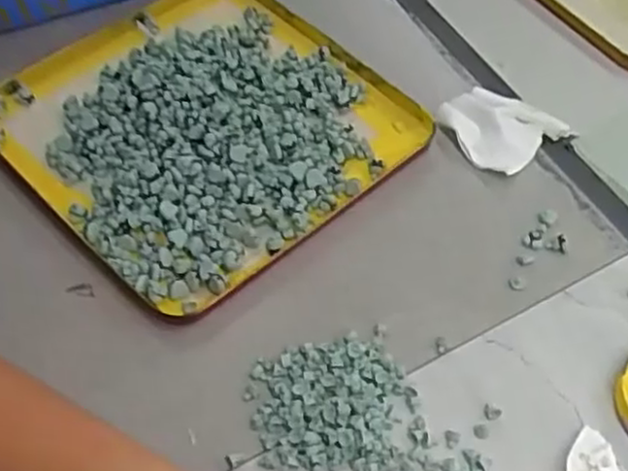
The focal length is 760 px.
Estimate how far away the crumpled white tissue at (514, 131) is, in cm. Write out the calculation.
Edge pixels: (437, 113), (575, 135)
Real size ~ 10.3 cm
Size in the image = sqrt((575 - 437)**2 + (135 - 113)**2) = 140 px
Distance from the camera = focal length * real size / size in the image = 760 * 10.3 / 140 = 55.9 cm
